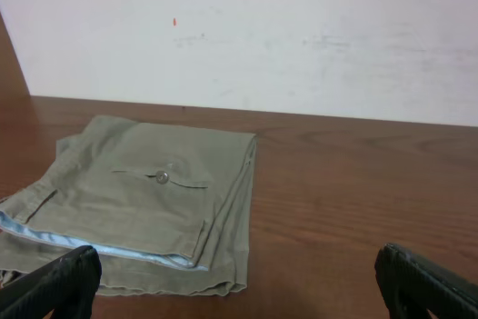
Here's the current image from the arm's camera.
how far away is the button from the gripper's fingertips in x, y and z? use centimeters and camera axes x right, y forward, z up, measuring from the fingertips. (-9.8, 27.4, 1.0)
